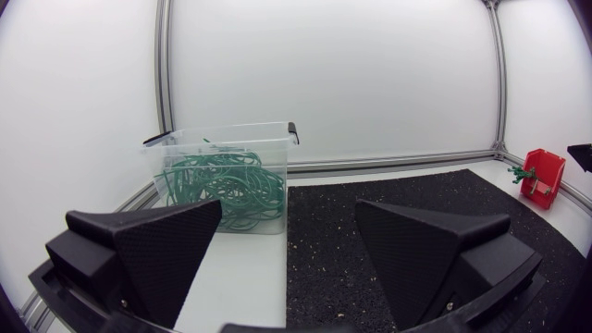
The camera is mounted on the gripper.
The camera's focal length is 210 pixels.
<question>Let me know the depth of point (272, 157).</question>
<answer>11.8 in</answer>
<question>How far off is point (266, 112) from whoever took this picture?</question>
<answer>23.7 in</answer>
<question>Measured from the camera, is point (314, 279) farther than point (224, 321)?</question>
<answer>Yes</answer>
<question>Range to point (215, 179)?</question>
<answer>12.5 in</answer>
<question>Please report the distance between the lens and point (231, 170).</question>
<answer>12.2 in</answer>
